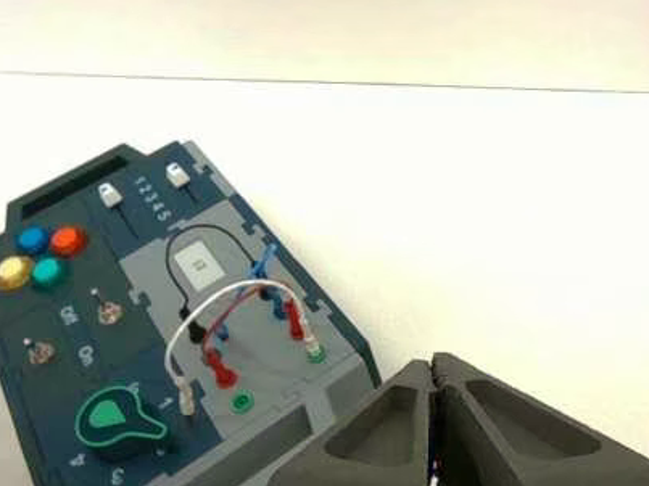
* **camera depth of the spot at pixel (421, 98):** 75.2 centimeters
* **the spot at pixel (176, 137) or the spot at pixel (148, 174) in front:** the spot at pixel (148, 174)
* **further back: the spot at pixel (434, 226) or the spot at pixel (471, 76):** the spot at pixel (471, 76)
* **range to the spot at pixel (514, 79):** 71.7 centimeters
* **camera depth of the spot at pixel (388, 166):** 68.8 centimeters
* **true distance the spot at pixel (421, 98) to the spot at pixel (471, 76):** 5.9 centimeters
